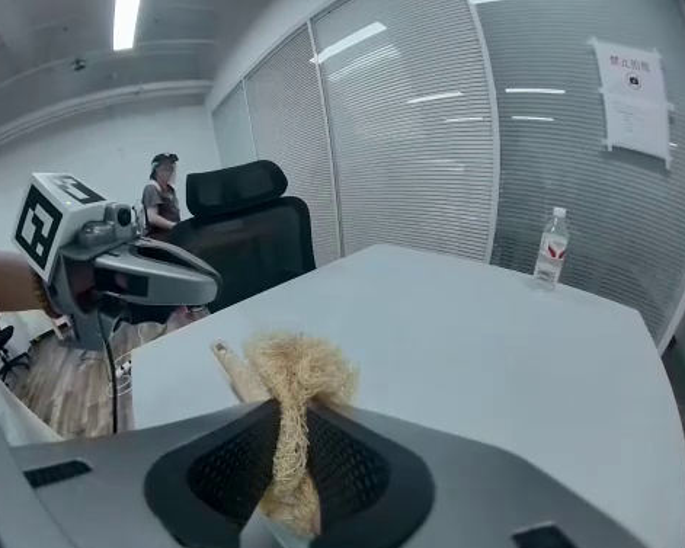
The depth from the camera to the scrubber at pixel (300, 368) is 10.3 centimeters.
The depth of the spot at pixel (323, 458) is 7.8 centimeters.
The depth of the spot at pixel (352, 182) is 139.7 centimeters.
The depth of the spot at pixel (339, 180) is 145.2 centimeters.
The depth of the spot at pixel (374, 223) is 140.6 centimeters.
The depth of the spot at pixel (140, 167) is 179.1 centimeters.
